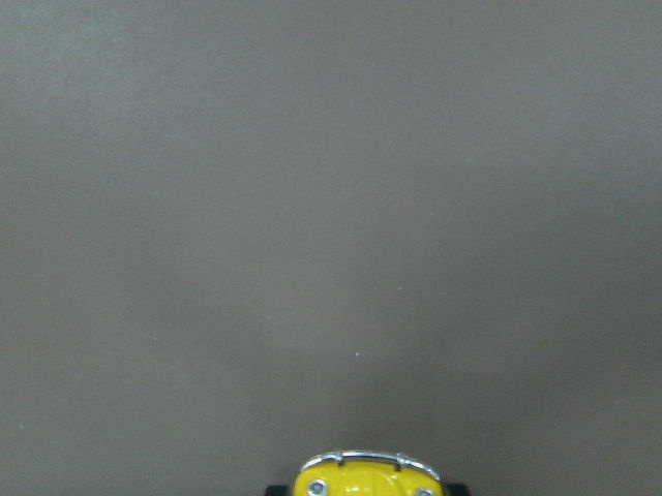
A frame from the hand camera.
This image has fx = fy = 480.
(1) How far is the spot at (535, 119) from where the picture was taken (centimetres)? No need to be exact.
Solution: Roughly 18 centimetres.
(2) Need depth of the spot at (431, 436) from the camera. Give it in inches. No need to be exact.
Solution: Roughly 7 inches.
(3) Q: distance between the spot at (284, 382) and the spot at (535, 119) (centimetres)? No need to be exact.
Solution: Roughly 14 centimetres.
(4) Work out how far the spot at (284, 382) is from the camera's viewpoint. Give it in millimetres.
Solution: Roughly 179 millimetres.
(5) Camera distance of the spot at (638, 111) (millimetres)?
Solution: Roughly 182 millimetres.
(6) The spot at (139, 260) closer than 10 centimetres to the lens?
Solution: No.
